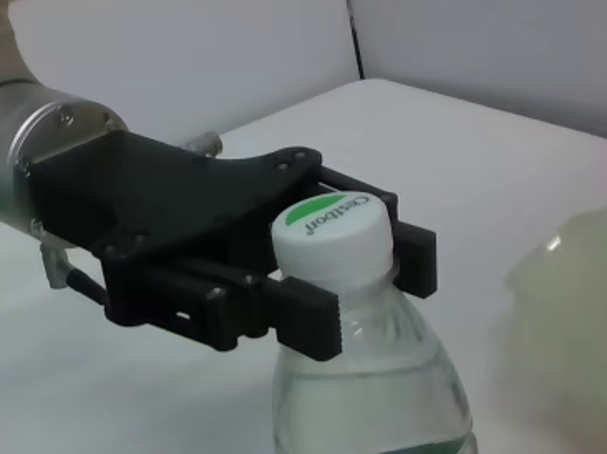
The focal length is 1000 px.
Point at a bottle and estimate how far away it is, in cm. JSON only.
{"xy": [377, 453], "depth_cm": 28.9}
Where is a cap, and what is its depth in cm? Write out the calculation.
Pixel: (334, 244)
Endpoints: (276, 252), (392, 235)
Apparent span = sqrt((392 - 276)**2 + (252 - 235)**2) = 117 px
Real span ~ 3.2 cm
Depth = focal length * real span / apparent span = 1000 * 3.2 / 117 = 27.4 cm
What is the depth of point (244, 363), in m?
0.572
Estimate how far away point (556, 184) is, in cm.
66.2
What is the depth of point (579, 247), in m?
0.485
